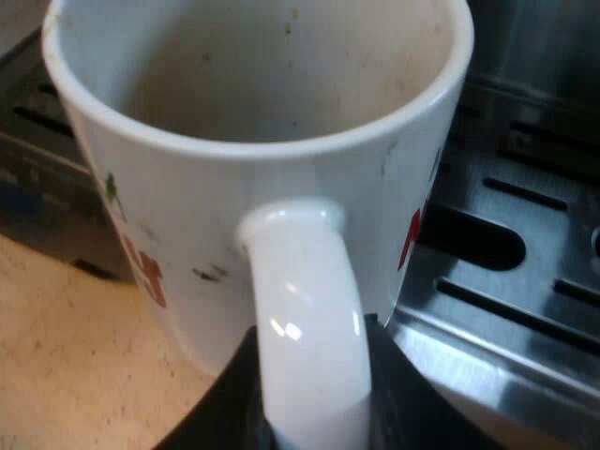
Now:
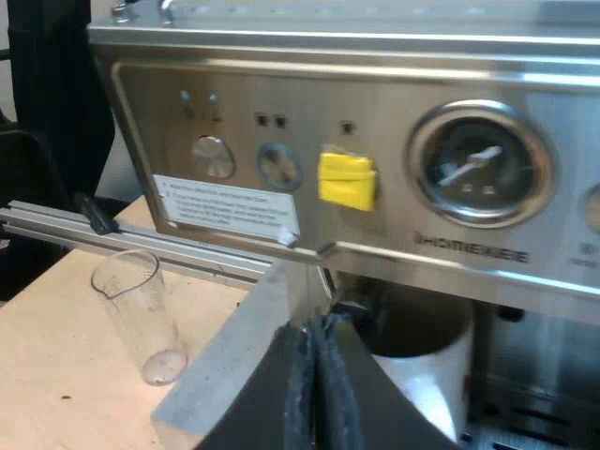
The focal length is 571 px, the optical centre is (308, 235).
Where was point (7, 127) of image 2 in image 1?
out of view
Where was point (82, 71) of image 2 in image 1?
out of view
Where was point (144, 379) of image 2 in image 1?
out of view
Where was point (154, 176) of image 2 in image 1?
out of view
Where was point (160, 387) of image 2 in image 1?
out of view
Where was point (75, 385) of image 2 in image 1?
out of view
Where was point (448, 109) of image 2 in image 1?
out of view
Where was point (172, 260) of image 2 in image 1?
out of view
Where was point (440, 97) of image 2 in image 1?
out of view
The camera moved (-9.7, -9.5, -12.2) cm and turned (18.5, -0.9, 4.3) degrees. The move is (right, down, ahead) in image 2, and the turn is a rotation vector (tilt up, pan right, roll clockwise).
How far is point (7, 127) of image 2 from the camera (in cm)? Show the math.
Match in image 1: out of view, so can't triangulate
Estimated depth ≈ 107.7 cm
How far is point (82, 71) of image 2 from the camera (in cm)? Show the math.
Match in image 1: out of view, so can't triangulate
Estimated depth ≈ 112.8 cm
